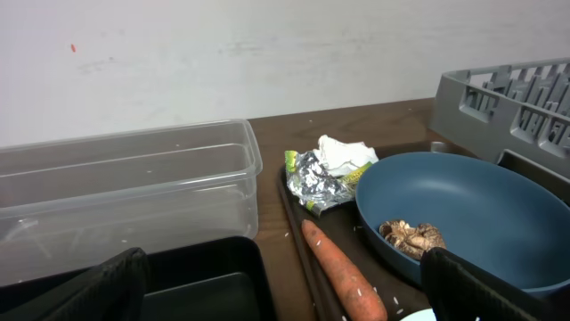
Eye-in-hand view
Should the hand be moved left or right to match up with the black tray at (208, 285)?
Looks like left.

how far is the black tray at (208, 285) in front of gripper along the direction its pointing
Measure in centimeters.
Around 12.1 centimeters to go.

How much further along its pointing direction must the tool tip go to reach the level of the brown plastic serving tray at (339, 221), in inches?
Roughly 8.0 inches ahead of the tips.

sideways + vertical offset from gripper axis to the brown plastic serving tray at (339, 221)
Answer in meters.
It's 0.062 meters to the right and 0.141 meters down.

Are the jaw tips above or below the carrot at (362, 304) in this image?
In the image, the jaw tips are above the carrot at (362, 304).

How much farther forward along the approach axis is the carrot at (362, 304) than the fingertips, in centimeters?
Close to 8.1 centimeters.

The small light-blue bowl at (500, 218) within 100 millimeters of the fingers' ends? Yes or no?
No

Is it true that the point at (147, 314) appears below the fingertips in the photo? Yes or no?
Yes.

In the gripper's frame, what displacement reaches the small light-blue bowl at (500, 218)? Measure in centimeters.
The fingertips will meet the small light-blue bowl at (500, 218) after a gripper-frame move of 24.1 centimeters to the right, 12.8 centimeters down and 19.2 centimeters forward.

